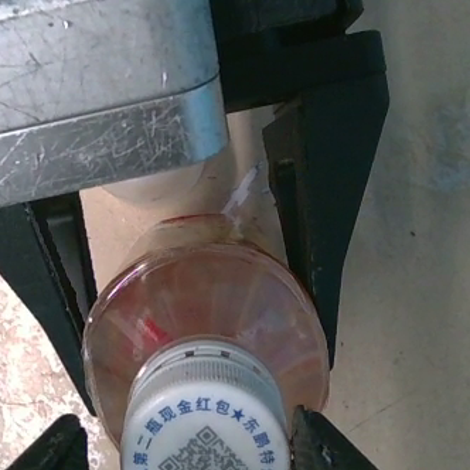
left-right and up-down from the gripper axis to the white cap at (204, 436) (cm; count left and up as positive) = -0.3, 0.2
